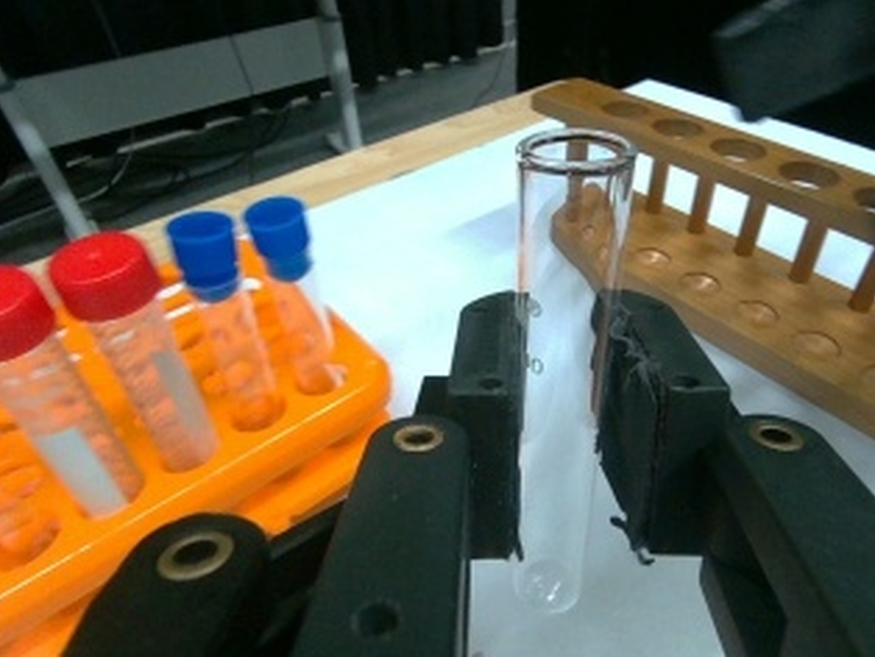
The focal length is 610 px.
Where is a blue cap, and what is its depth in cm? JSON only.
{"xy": [199, 232], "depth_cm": 14.8}
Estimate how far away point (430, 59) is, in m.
2.348
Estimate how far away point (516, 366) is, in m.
0.080
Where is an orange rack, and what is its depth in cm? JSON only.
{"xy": [277, 474], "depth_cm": 18.9}
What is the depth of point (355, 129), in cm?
173.9
